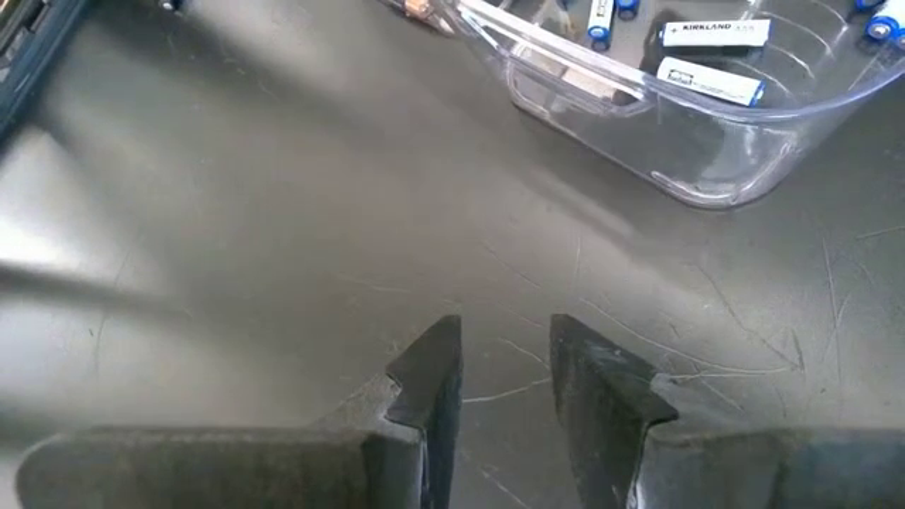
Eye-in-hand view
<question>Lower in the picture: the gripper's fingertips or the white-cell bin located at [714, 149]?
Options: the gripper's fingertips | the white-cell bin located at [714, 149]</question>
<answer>the gripper's fingertips</answer>
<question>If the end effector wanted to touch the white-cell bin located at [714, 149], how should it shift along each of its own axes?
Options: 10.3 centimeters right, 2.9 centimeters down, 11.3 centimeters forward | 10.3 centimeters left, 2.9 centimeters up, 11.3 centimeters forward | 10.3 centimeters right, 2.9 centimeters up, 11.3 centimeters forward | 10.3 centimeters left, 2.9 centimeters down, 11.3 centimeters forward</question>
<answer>10.3 centimeters right, 2.9 centimeters up, 11.3 centimeters forward</answer>
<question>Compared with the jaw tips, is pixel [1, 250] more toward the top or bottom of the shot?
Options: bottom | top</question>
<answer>top</answer>
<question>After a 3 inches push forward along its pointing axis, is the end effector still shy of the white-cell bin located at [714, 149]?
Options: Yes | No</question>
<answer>Yes</answer>
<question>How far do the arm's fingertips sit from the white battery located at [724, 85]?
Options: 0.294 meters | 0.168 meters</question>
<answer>0.168 meters</answer>
